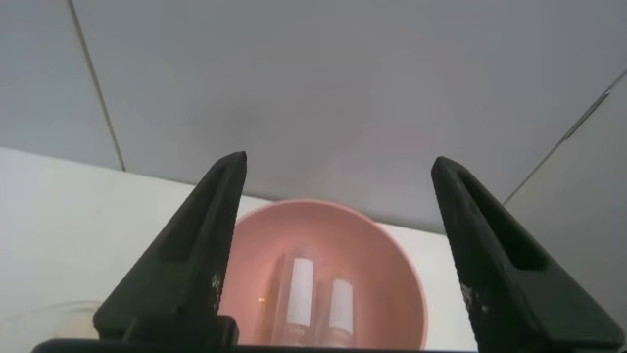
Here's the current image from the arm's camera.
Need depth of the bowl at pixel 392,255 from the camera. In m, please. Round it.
approximately 0.24 meters

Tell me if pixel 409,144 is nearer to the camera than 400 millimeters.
yes

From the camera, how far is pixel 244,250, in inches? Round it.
approximately 9 inches

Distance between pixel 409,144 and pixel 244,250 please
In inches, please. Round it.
approximately 7 inches

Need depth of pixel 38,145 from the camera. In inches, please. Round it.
approximately 13 inches

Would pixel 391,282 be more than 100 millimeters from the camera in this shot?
yes

